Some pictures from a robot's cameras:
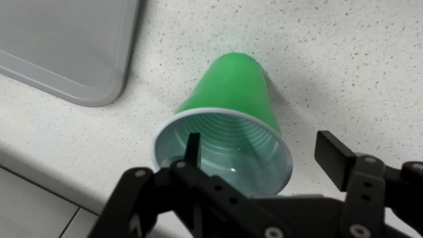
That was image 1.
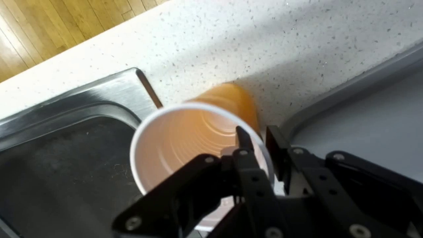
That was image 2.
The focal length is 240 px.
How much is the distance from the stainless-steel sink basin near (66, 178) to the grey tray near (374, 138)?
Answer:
roughly 51.8 cm
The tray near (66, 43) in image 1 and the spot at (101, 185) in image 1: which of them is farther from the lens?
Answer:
the spot at (101, 185) in image 1
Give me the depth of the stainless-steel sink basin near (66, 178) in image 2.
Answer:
roughly 47.5 cm
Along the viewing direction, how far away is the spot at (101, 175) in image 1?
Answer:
roughly 40.6 cm
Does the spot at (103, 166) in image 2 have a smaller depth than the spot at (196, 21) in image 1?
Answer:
no
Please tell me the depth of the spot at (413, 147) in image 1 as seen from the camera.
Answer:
roughly 26.5 cm
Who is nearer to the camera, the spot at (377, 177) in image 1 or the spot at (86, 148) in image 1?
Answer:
the spot at (377, 177) in image 1
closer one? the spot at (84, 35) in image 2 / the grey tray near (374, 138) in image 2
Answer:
the grey tray near (374, 138) in image 2
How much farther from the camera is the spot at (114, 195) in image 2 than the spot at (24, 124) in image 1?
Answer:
16.7 cm
